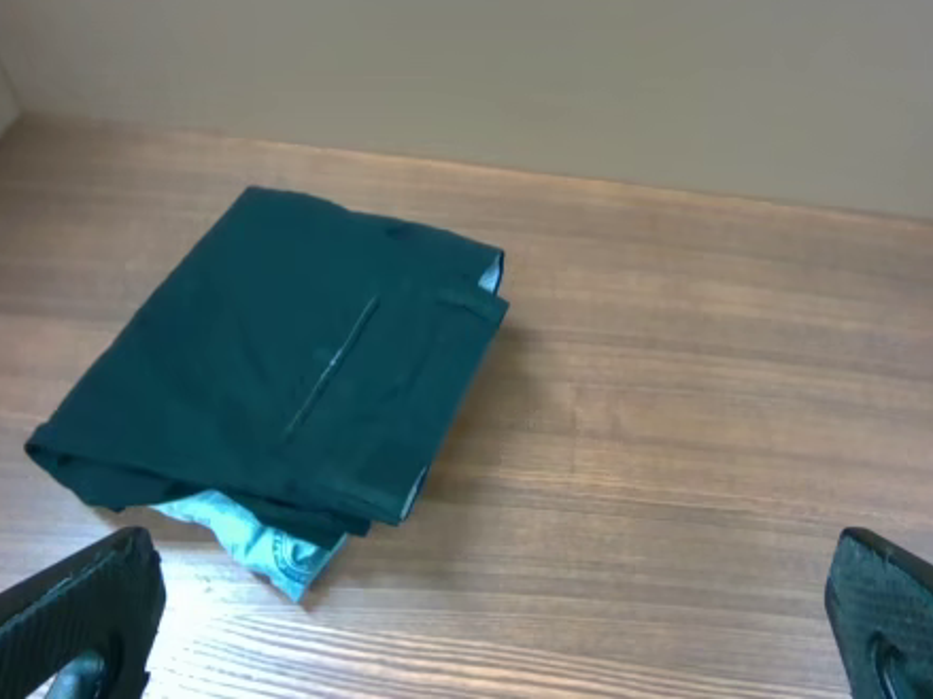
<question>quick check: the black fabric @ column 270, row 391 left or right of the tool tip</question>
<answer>left</answer>
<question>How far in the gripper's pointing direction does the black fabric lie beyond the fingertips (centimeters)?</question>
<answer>34.1 centimetres</answer>
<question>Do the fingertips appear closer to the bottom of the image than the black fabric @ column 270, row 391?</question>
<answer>yes</answer>
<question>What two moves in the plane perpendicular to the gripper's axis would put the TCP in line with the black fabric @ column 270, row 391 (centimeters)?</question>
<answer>left: 16.2 centimetres, down: 18.8 centimetres</answer>
